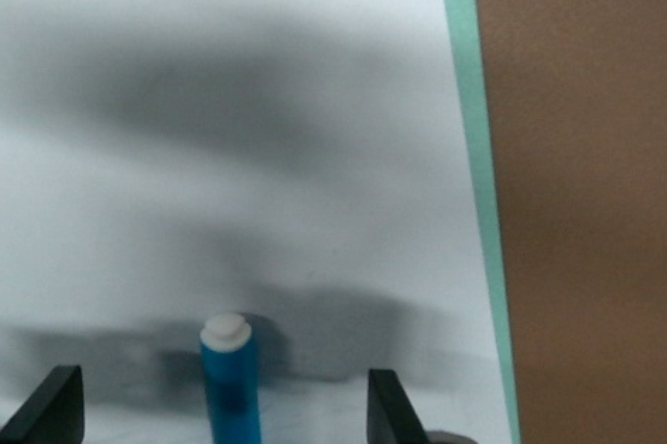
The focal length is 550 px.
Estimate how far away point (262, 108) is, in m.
0.151
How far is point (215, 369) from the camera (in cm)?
16.2
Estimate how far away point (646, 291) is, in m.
0.173
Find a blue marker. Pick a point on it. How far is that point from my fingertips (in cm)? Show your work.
Where the fingertips would meet: at (230, 388), depth ≈ 16.4 cm
Blue marker: at (235, 427), depth ≈ 16.8 cm
Ahead = object depth - fingertip depth = 16.8 - 16.4 = 0.4 cm
Right of the fingertips ≈ 0.1 cm
Down from the fingertips ≈ 1.4 cm
Distance = √(ahead² + right² + down²) = √(0.4² + 0.1² + 1.4²) = 1.5 cm
